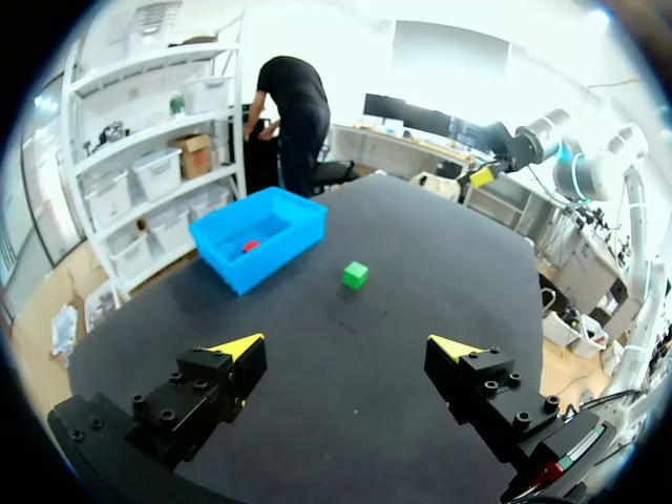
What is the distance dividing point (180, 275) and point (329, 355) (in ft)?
1.034

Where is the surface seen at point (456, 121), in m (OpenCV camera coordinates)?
(1.401, -1.721, 2.166)

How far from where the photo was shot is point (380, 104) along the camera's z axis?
2529 millimetres

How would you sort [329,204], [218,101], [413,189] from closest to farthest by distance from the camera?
[329,204] < [413,189] < [218,101]

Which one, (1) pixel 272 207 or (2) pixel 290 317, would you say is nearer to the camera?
(2) pixel 290 317

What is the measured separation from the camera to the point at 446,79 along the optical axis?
1963mm

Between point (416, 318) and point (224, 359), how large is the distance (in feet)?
1.039

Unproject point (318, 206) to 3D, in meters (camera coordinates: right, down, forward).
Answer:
(-0.053, -0.100, 0.427)

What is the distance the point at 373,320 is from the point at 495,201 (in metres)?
3.030

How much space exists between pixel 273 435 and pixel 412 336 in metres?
0.235

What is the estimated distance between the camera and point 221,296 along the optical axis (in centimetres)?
31.9

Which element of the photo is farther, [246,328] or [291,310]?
[291,310]

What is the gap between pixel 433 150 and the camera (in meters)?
2.011

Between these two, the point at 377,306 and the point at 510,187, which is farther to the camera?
the point at 510,187

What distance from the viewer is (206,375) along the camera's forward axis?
0.196 feet

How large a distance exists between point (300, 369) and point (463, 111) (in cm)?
313.7

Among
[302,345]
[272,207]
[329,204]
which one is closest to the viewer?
[302,345]

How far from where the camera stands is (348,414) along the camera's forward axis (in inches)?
8.34

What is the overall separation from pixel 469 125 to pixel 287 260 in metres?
2.890

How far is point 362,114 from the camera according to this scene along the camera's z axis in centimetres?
280.1

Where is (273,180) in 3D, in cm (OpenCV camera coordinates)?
(-63.3, -67.6, 179.4)

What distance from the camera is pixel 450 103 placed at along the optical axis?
212.1cm

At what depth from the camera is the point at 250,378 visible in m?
0.082
